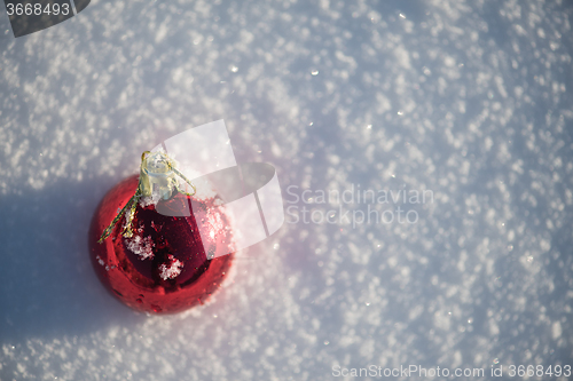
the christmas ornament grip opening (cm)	5.8
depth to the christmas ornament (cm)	15.9
